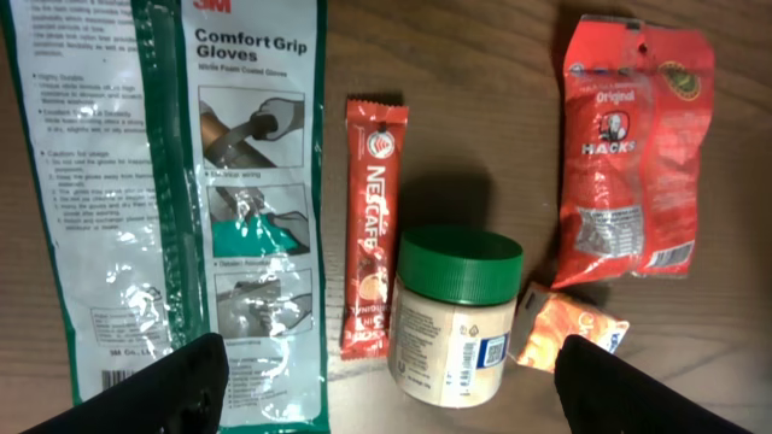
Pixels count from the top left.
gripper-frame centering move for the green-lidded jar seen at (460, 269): 0.034 m to the right and 0.030 m down
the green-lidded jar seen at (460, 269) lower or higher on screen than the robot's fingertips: higher
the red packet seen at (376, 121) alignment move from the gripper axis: 0.006 m to the left and 0.026 m up
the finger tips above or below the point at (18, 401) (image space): above
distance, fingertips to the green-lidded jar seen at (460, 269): 0.094 m
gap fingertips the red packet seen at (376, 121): 0.143 m
